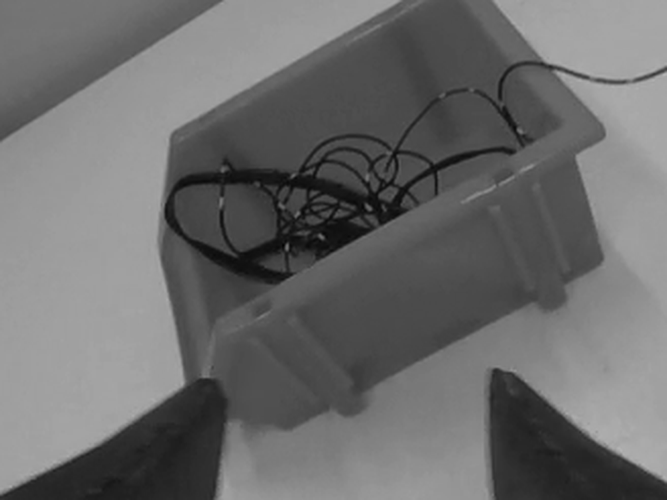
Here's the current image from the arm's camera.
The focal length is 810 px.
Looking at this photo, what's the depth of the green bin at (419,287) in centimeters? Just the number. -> 28.2
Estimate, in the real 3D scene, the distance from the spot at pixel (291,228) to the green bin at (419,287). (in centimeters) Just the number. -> 7.7
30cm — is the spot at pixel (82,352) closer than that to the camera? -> nope
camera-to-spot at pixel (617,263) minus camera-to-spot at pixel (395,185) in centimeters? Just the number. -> -5.1
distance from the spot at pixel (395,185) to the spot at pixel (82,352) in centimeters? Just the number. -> 18.3
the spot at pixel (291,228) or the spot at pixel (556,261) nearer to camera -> spot at pixel (556,261)
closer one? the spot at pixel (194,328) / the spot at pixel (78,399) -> spot at pixel (194,328)
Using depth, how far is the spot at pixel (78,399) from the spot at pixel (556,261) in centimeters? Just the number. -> 24.1
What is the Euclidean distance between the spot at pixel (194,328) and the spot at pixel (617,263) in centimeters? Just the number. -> 16.9
